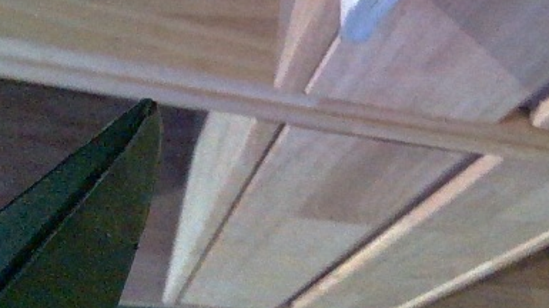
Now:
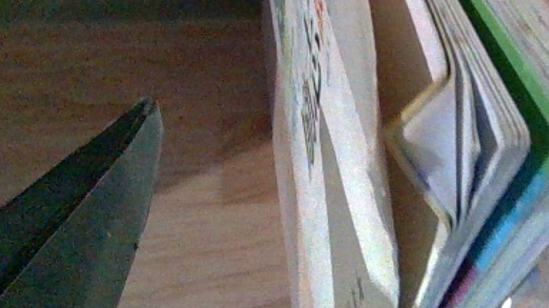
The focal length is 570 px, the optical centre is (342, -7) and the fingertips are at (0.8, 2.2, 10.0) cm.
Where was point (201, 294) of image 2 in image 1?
out of view
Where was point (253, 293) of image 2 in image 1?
[245, 7]
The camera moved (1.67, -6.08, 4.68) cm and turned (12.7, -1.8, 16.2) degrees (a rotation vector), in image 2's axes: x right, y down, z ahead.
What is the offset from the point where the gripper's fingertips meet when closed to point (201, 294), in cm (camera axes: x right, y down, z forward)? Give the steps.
Match in image 1: out of view, so can't triangulate
Depth ≈ 30.6 cm
Right of the camera = (x - centre x) × depth / focal length = (201 - 342) × 30.6 / 570 = -7.6 cm
Down from the camera = (y - centre y) × depth / focal length = (294 - (-7)) × 30.6 / 570 = 16.2 cm
From the fingertips = (right, down, depth) - fingertips = (-7.6, 16.2, 30.6) - (0.8, 2.2, 10.0) = (-8.4, 14.0, 20.6) cm
Between the fingers? no
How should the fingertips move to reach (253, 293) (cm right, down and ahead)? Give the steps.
Match in image 1: (245, 7)
Lens distortion: small
Without the rotation = (245, 7) rotated by (-12.7, 1.8, -16.2) degrees = (286, 159)
Disparity in y = 159 - 293 = -134 px
Pixels from centre = 159 - (-7) = 166 px
Depth = (focal length × move down - pixels from centre × move ahead) / disparity = (570 × (-6.08) - 166 × 4.68) / (-134) = (-3465.6 - 776.88) / (-134) = -4242.48 / (-134) = 31.7 cm
Right of the camera = (x - centre x) × depth / focal length = (253 - 342) × 31.7 / 570 = -4.9 cm
Down from the camera = (y - centre y) × depth / focal length = (293 - (-7)) × 31.7 / 570 = 16.7 cm
From the fingertips = (right, down, depth) - fingertips = (-4.9, 16.7, 31.7) - (0.8, 2.2, 10.0) = (-5.7, 14.5, 21.7) cm
Between the fingers? no
